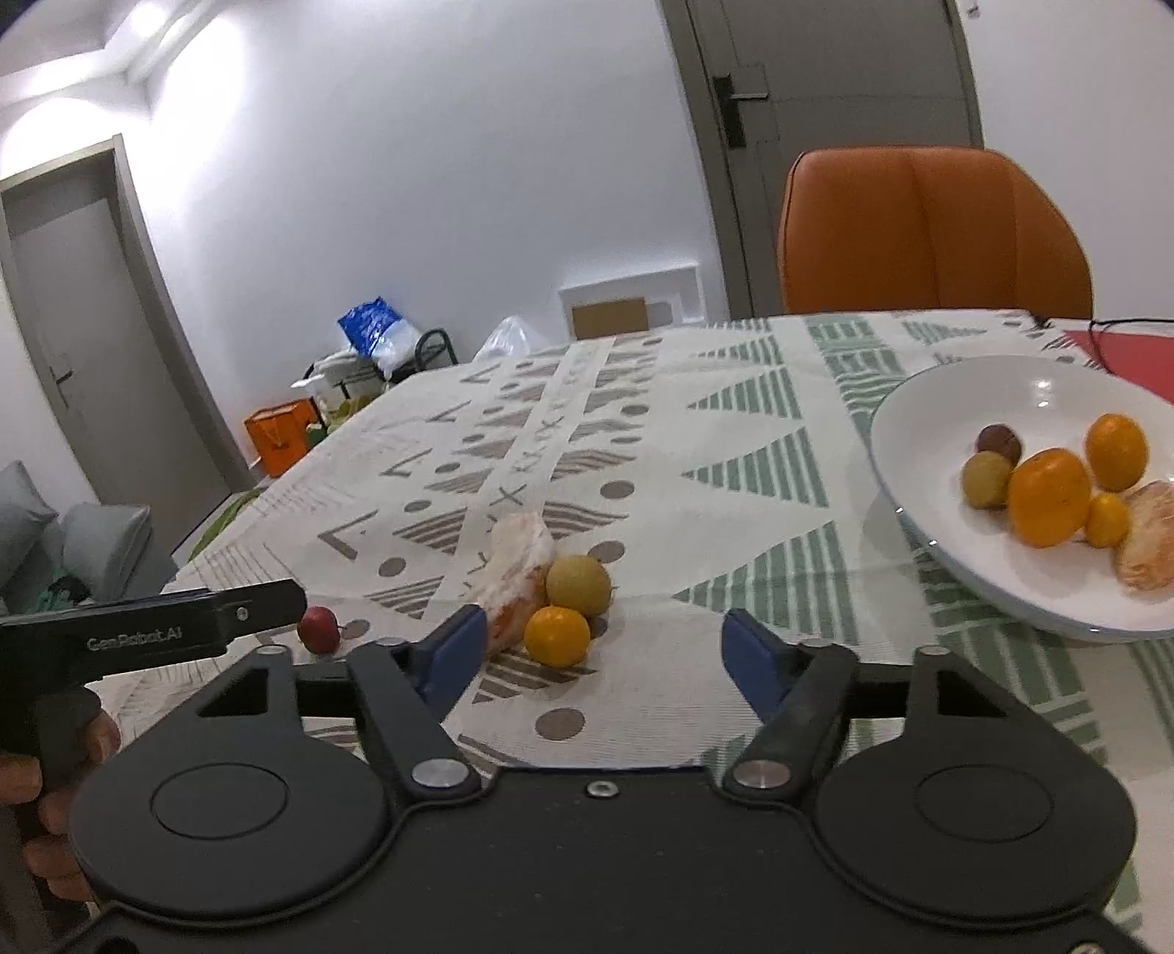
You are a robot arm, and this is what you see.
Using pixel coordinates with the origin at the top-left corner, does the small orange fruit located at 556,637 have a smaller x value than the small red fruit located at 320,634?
No
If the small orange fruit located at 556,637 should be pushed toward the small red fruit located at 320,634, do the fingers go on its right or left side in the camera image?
Right
